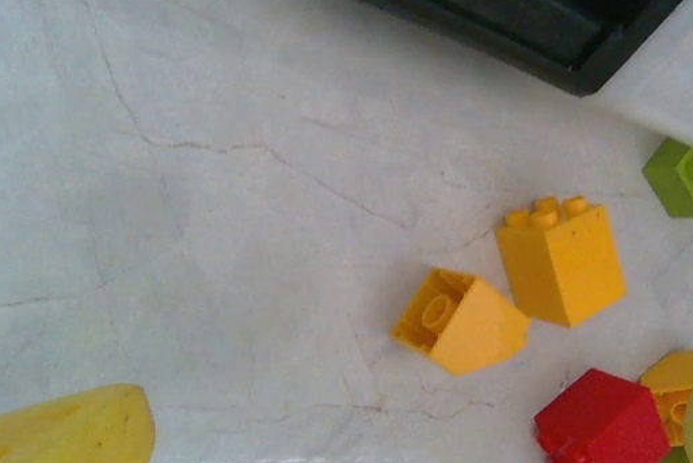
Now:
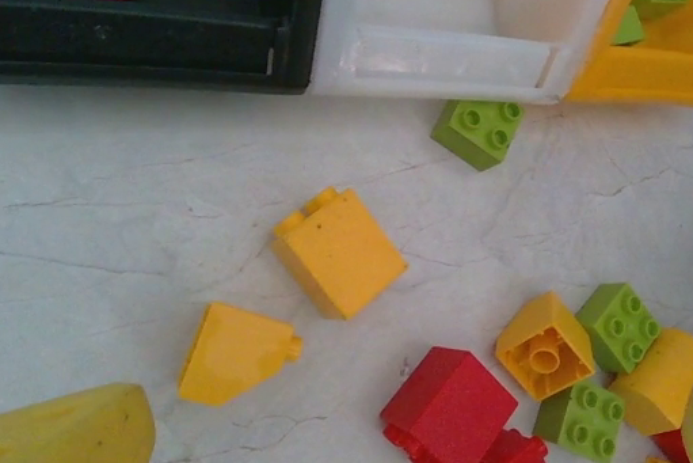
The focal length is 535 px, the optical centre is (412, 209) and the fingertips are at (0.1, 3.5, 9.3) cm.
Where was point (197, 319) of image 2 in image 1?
[421, 280]
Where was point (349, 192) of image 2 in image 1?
[601, 208]
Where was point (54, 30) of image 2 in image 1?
out of view
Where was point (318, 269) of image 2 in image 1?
[562, 275]
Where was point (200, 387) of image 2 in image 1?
[449, 354]
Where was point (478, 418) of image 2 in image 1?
[642, 452]
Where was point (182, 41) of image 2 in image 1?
[523, 14]
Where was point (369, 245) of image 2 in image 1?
[604, 264]
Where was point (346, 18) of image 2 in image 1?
[670, 46]
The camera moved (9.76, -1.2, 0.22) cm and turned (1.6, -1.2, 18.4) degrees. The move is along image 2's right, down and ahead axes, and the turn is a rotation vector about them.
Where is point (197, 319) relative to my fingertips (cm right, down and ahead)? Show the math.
Same point in image 1: (421, 280)
Lens distortion: small
Without the rotation = (421, 280) rotated by (-1.6, 1.2, -18.4) degrees = (457, 287)
Parallax in x = 457 − 197 = 260 px
Pixels from centre = 457 − 412 = 45 px
Depth = (focal length × move right − pixels from centre × move ahead) / parallax = (535 × 9.76 − 45 × 0.22) / 260 = (5221.6 − 9.9) / 260 = 5211.7 / 260 = 20.0 cm
Right of the camera = (x − centre x) × depth / focal length = (197 − 412) × 20.0 / 535 = -8.0 cm
Down from the camera = (y − centre y) × depth / focal length = (319 − 209) × 20.0 / 535 = 4.1 cm
From the fingertips = (right, down, depth) − fingertips = (-8.0, 4.1, 20.0) − (0.1, 3.5, 9.3) = (-8.1, 0.6, 10.7) cm
Between the fingers? no
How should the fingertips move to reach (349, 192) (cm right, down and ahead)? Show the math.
Same point in image 1: (601, 208)
Lens distortion: small
Without the rotation = (601, 208) rotated by (-1.6, 1.2, -18.4) degrees = (606, 161)
Parallax in x = 606 − 349 = 257 px
Pixels from centre = 606 − 412 = 194 px
Depth = (focal length × move right − pixels from centre × move ahead) / parallax = (535 × 9.76 − 194 × 0.22) / 257 = (5221.6 − 42.68) / 257 = 5178.92 / 257 = 20.2 cm
Right of the camera = (x − centre x) × depth / focal length = (349 − 412) × 20.2 / 535 = -2.4 cm
Down from the camera = (y − centre y) × depth / focal length = (192 − 209) × 20.2 / 535 = -0.6 cm
From the fingertips = (right, down, depth) − fingertips = (-2.4, -0.6, 20.2) − (0.1, 3.5, 9.3) = (-2.5, -4.1, 10.9) cm
Between the fingers? no
